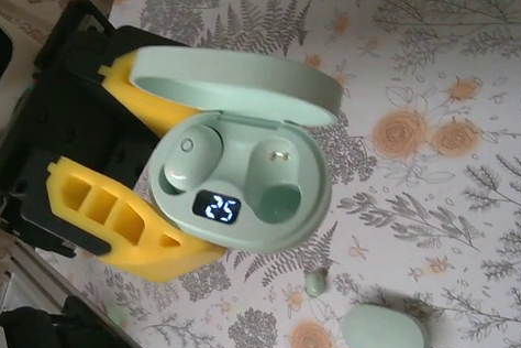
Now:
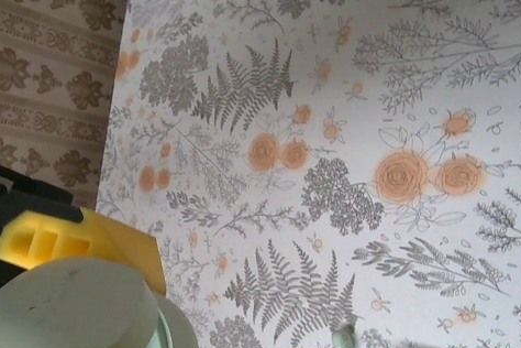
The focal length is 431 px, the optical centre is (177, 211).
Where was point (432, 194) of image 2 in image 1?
[426, 153]
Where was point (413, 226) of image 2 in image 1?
[403, 181]
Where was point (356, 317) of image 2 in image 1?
[332, 262]
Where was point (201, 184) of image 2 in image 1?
hidden
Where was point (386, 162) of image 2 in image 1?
[387, 119]
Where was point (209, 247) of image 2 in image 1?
hidden
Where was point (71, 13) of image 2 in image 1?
out of view
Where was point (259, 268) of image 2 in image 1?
hidden
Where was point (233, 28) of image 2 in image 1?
out of view
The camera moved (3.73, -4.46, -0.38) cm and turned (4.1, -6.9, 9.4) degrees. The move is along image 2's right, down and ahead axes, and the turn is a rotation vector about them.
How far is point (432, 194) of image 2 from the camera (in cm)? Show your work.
In image 1: (426, 153)
Lens distortion: small
Without the rotation = (426, 153) rotated by (-4.1, 6.9, -9.4) degrees = (486, 134)
Parallax in y = 134 − 194 = -60 px
Pixels from centre = 134 − 211 = -77 px
Depth = (focal length × move down − pixels from centre × move ahead) / parallax = (431 × (-4.46) − (-77) × (-0.38)) / (-60) = (-1922.26 − 29.26) / (-60) = -1951.52 / (-60) = 32.5 cm
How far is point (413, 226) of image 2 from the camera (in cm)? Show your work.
In image 1: (403, 181)
Lens distortion: small
Without the rotation = (403, 181) rotated by (-4.1, 6.9, -9.4) degrees = (466, 167)
Parallax in y = 167 − 226 = -59 px
Pixels from centre = 167 − 211 = -44 px
Depth = (focal length × move down − pixels from centre × move ahead) / parallax = (431 × (-4.46) − (-44) × (-0.38)) / (-59) = (-1922.26 − 16.72) / (-59) = -1938.98 / (-59) = 32.9 cm
